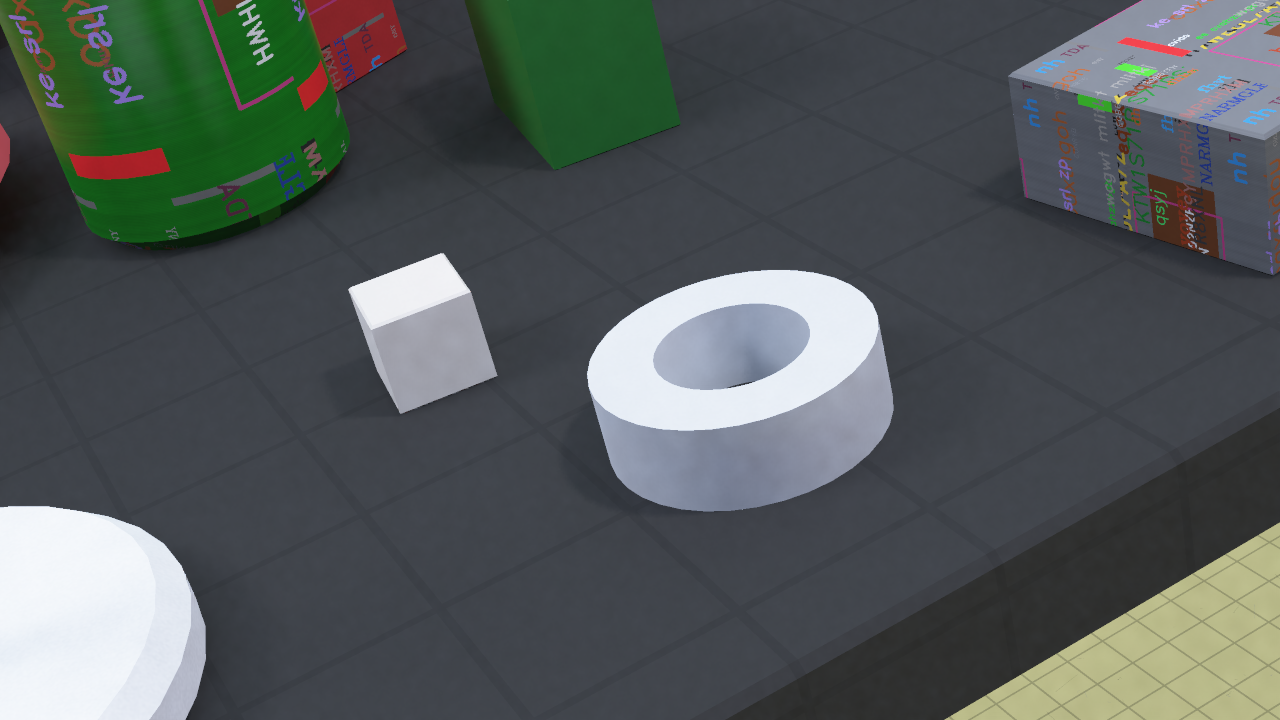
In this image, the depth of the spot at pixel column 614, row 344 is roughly 0.377 m.
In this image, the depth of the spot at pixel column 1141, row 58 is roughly 0.404 m.
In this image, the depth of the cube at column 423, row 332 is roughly 0.404 m.
